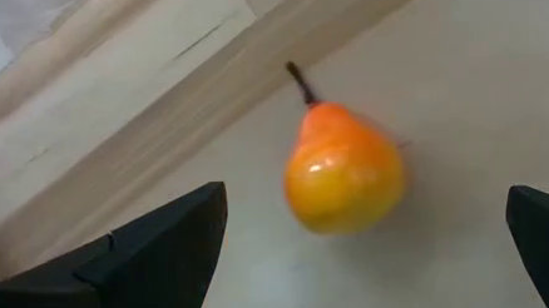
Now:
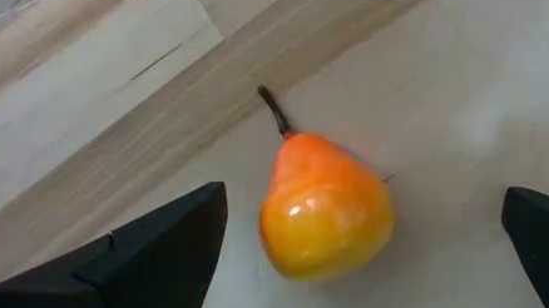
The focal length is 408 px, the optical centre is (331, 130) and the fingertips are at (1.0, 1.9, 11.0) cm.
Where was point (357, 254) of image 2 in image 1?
[370, 211]
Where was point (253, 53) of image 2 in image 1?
[283, 31]
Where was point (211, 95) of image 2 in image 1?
[246, 70]
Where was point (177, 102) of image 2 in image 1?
[216, 76]
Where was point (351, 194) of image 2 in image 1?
[365, 156]
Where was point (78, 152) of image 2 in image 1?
[130, 122]
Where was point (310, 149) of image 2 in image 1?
[330, 117]
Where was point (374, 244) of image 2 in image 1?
[385, 203]
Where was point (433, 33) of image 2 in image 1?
[445, 12]
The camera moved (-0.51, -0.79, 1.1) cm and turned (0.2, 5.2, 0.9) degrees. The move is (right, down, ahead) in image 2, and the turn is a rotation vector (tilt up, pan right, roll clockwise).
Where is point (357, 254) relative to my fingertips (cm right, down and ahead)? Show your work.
Same point in image 1: (370, 211)
Lens distortion: small
With the camera's turn undone = (370, 211) rotated by (-0.2, -5.2, -0.9) degrees = (334, 212)
Parallax in y = 212 − 254 = -42 px
Pixels from centre = 212 − 130 = 82 px
Depth = (focal length × move down − pixels from centre × move ahead) ÷ parallax = (408 × (-0.79) − 82 × 1.1) ÷ (-42) = (-322.32 − 90.2) ÷ (-42) = -412.52 ÷ (-42) = 9.8 cm
Right of the camera = (x − centre x) × depth ÷ focal length = (357 − 331) × 9.8 ÷ 408 = 0.6 cm
Down from the camera = (y − centre y) × depth ÷ focal length = (254 − 130) × 9.8 ÷ 408 = 3.0 cm
From the fingertips = (right, down, depth) − fingertips = (0.6, 3.0, 9.8) − (1.0, 1.9, 11.0) = (-0.4, 1.1, -1.2) cm
Between the fingers? yes
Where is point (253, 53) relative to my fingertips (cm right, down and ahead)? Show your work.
Same point in image 1: (283, 31)
Lens distortion: small
With the camera's turn undone = (283, 31) rotated by (-0.2, -5.2, -0.9) degrees = (243, 32)
Parallax in y = 32 − 53 = -21 px
Pixels from centre = 32 − 130 = -98 px
Depth = (focal length × move down − pixels from centre × move ahead) ÷ parallax = (408 × (-0.79) − (-98) × 1.1) ÷ (-21) = (-322.32 − (-107.8)) ÷ (-21) = -214.52 ÷ (-21) = 10.2 cm
Right of the camera = (x − centre x) × depth ÷ focal length = (253 − 331) × 10.2 ÷ 408 = -1.9 cm
Down from the camera = (y − centre y) × depth ÷ focal length = (53 − 130) × 10.2 ÷ 408 = -1.9 cm
From the fingertips = (right, down, depth) − fingertips = (-1.9, -1.9, 10.2) − (1.0, 1.9, 11.0) = (-2.9, -3.8, -0.8) cm
Between the fingers? no
